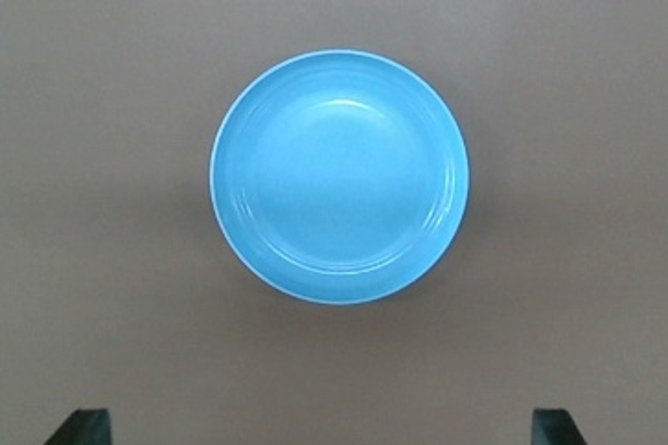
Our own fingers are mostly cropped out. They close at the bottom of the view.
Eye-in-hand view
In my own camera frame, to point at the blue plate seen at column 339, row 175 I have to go up.
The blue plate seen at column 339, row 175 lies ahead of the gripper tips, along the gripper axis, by 399 millimetres.
